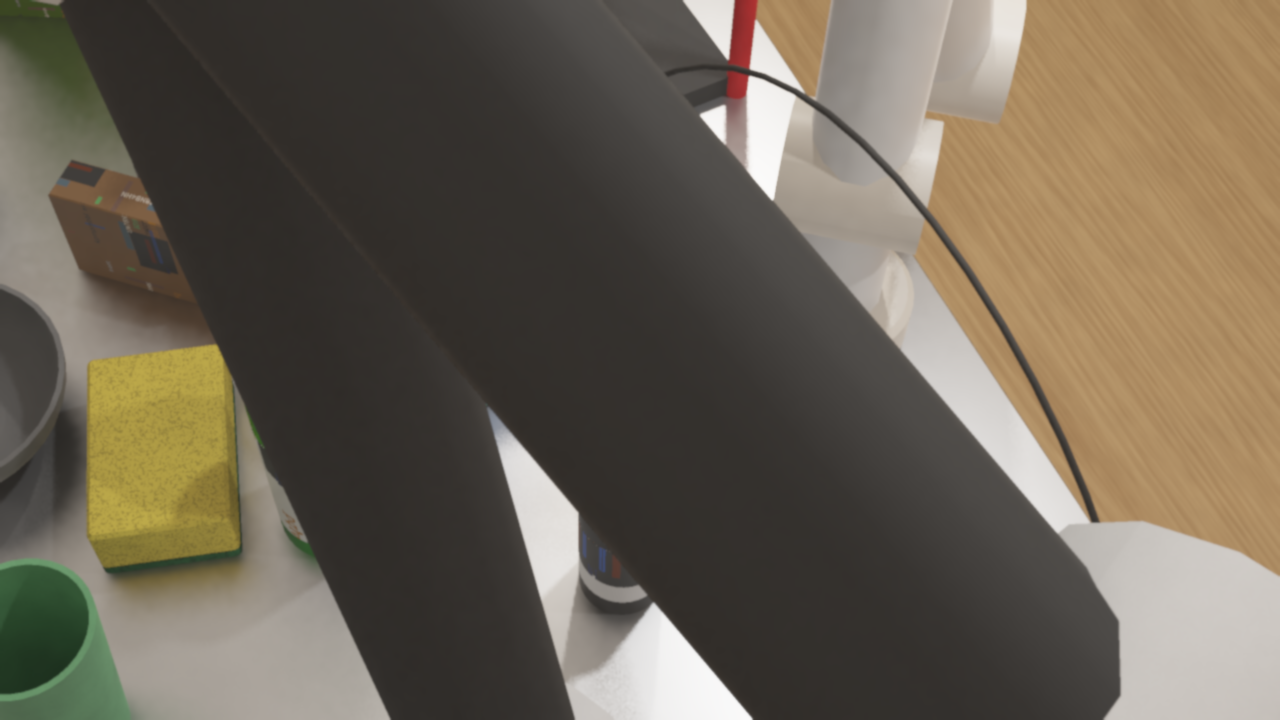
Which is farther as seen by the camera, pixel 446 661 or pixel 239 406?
pixel 239 406

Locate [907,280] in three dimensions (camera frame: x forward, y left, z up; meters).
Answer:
(0.961, -0.149, 0.044)

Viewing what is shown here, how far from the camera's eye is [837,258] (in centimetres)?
89.4

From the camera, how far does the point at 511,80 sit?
28.9 centimetres

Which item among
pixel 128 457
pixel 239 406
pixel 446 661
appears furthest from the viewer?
pixel 239 406

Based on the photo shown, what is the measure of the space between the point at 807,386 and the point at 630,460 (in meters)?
0.032

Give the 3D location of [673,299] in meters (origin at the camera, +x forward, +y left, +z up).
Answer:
(0.287, -0.006, 0.010)

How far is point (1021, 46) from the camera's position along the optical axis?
2.180m

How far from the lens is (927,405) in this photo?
301 millimetres

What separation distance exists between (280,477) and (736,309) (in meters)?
0.240

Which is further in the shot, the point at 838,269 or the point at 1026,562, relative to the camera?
the point at 838,269

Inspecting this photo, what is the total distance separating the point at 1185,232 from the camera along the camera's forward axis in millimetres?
2023

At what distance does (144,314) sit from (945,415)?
2.470 feet

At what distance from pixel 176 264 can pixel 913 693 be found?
2.431 ft

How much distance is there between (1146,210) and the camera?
6.691 ft

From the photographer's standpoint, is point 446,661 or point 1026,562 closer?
point 1026,562

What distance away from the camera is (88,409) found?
896 mm

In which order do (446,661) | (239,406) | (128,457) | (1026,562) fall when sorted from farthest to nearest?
(239,406) → (128,457) → (446,661) → (1026,562)

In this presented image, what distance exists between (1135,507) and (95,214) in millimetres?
1227

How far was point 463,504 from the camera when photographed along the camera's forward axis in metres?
0.501

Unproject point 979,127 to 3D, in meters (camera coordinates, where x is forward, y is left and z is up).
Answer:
(2.104, -0.415, 0.284)

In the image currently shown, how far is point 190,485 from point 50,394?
0.370ft

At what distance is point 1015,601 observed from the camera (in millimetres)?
288
